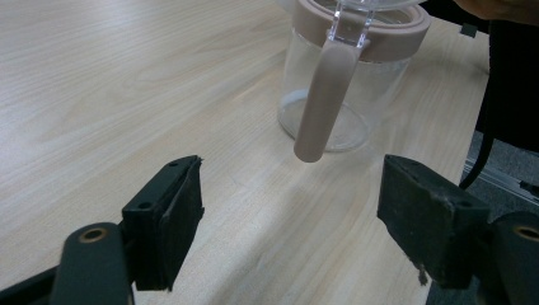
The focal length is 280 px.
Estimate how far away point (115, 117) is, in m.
0.21
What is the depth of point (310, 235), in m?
0.16
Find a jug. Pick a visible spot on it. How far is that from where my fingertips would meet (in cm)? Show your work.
Where the fingertips would meet: at (293, 171), depth ≈ 11.4 cm
Jug: at (357, 36), depth ≈ 13.0 cm
Forward = object depth - fingertip depth = 13.0 - 11.4 = 1.6 cm
Right of the fingertips ≈ 3.2 cm
Down from the fingertips ≈ -6.3 cm
Distance = sqrt(forward^2 + right^2 + down^2) = sqrt(1.6^2 + 3.2^2 + (-6.3)^2) = 7.2 cm
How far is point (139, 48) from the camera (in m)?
0.28
